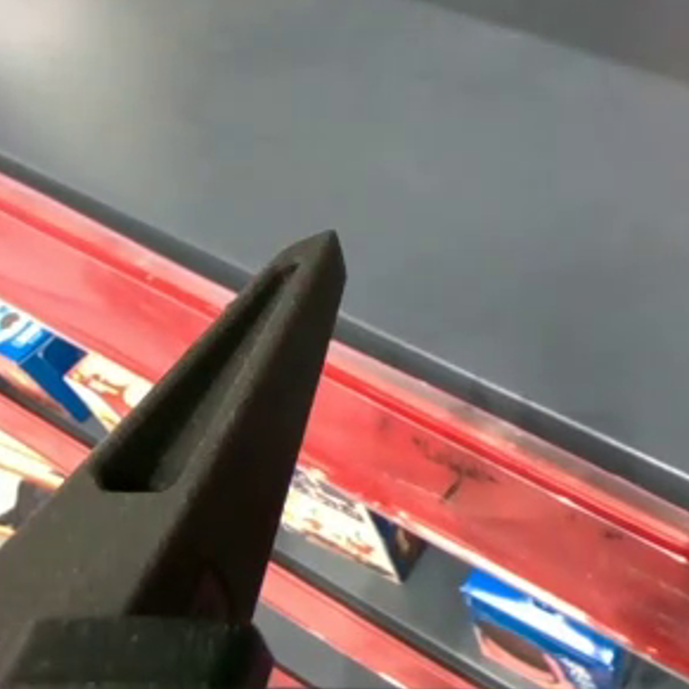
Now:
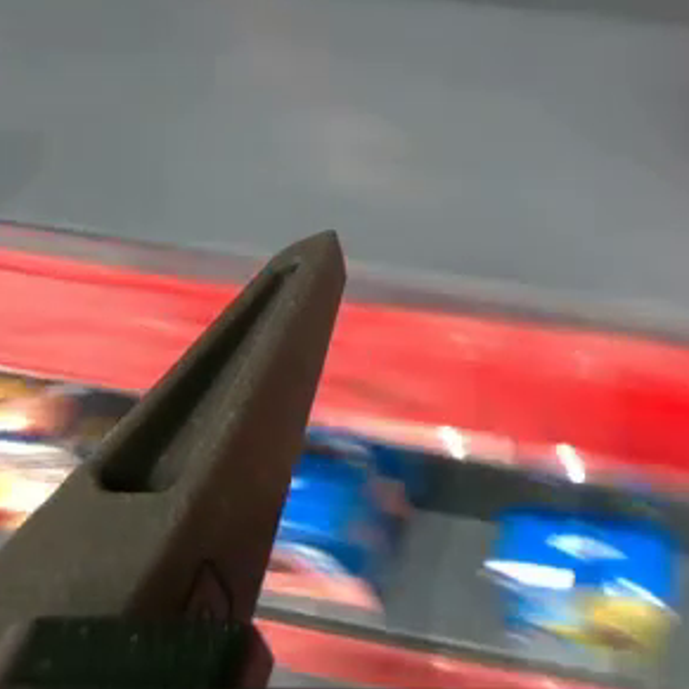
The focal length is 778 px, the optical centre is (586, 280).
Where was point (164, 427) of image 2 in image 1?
on the gripper
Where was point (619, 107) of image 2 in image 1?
out of view
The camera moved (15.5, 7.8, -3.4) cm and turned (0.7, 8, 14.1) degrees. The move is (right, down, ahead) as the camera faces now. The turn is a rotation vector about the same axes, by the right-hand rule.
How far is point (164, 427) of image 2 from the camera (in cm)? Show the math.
In image 1: it moves with the camera, so can't triangulate
Estimated depth ≈ 8.4 cm
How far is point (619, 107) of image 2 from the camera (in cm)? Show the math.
In image 1: out of view, so can't triangulate
Estimated depth ≈ 27.0 cm
